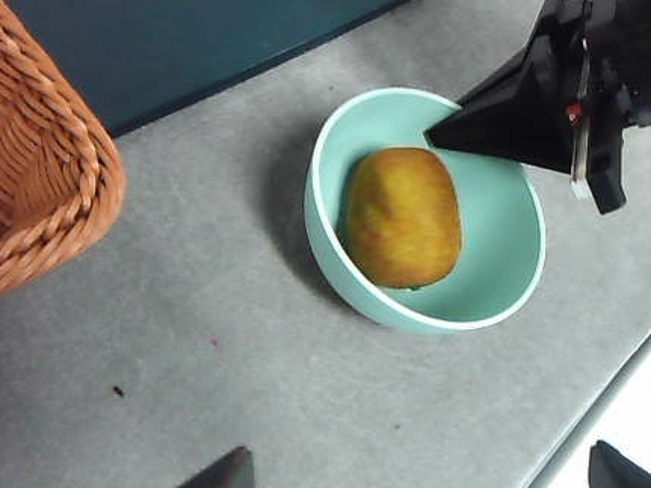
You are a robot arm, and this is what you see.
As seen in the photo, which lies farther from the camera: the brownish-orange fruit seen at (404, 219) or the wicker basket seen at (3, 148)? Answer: brownish-orange fruit
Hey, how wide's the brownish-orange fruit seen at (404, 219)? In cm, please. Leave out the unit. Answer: 5.6
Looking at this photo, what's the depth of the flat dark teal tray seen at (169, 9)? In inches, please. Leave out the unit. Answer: 13.8
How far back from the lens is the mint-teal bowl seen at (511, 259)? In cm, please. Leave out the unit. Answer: 33.5
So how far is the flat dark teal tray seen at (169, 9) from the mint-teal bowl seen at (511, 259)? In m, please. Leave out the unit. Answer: 0.214
